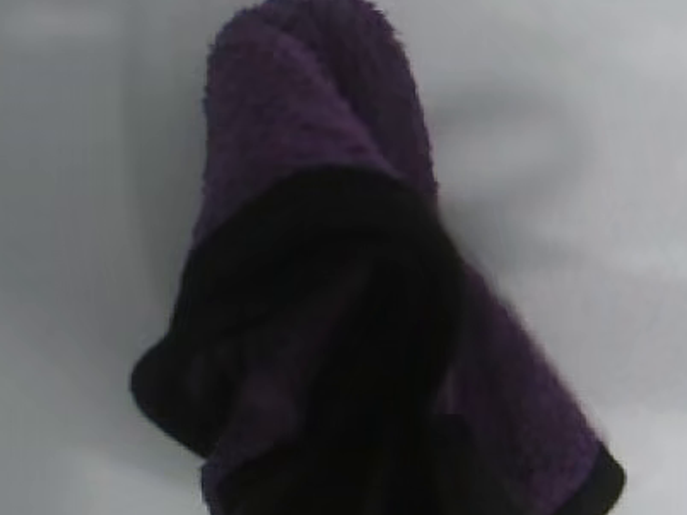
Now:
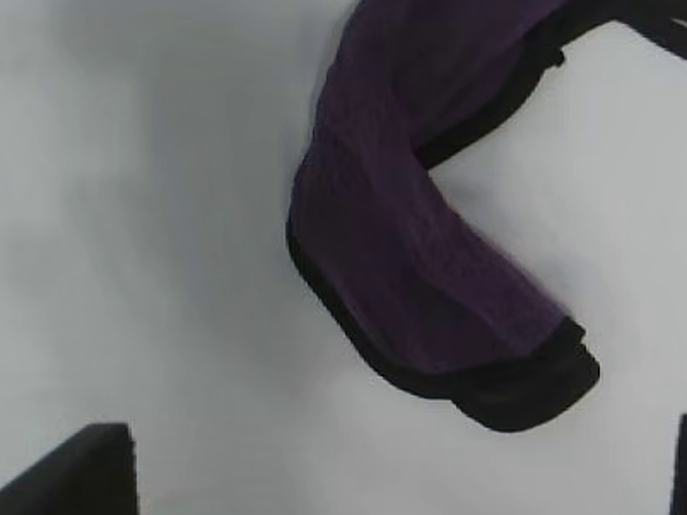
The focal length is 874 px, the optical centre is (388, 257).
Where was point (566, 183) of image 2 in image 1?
[680, 435]
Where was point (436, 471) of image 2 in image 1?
out of view
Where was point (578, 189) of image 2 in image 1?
out of view
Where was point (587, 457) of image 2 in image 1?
out of view
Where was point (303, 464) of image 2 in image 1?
out of view
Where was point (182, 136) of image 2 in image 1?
out of view
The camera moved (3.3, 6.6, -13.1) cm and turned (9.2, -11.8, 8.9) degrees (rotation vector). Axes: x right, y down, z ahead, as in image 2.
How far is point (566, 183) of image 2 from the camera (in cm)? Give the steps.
Same point in image 1: (680, 435)
Lens distortion: small
With the camera's turn undone = (680, 435) rotated by (-9.2, 11.8, -8.9) degrees = (959, 544)
Shift in x = 959 - 566 = 393 px
Pixels from centre = 959 - 388 = 571 px
Depth = (focal length · move right - pixels from centre · move ahead) / shift = (874 · 3.3 - 571 · (-13.1)) / 393 = (2884.2 - (-7480.1)) / 393 = 10364.3 / 393 = 26.4 cm
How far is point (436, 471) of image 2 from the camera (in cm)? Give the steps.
Same point in image 1: out of view, so can't triangulate
Depth ≈ 28.6 cm
